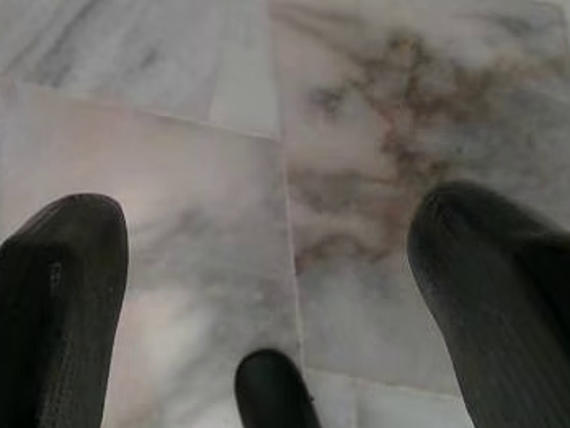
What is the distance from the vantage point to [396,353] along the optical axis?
684 millimetres

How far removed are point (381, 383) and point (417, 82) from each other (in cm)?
31.2

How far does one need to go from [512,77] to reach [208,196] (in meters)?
0.346

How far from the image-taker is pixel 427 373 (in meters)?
0.682

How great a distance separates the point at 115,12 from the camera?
28.04 inches

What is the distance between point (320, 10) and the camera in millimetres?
718

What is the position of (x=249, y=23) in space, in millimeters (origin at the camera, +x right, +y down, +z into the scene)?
(-39, -208, 714)

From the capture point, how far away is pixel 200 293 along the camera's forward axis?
0.684 metres

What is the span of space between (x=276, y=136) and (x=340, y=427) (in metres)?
0.299

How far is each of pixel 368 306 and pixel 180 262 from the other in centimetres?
19.6

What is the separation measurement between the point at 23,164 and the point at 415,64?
17.15 inches

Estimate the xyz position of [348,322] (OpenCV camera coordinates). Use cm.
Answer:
(6.3, 10.9, 68.5)

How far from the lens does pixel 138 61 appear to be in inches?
27.82

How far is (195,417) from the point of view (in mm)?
673

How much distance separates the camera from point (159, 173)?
69.4 cm

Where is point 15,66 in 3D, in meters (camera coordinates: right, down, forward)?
(-0.299, -0.163, 0.704)

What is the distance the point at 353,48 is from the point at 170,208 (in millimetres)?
261

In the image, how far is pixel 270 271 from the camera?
688 mm
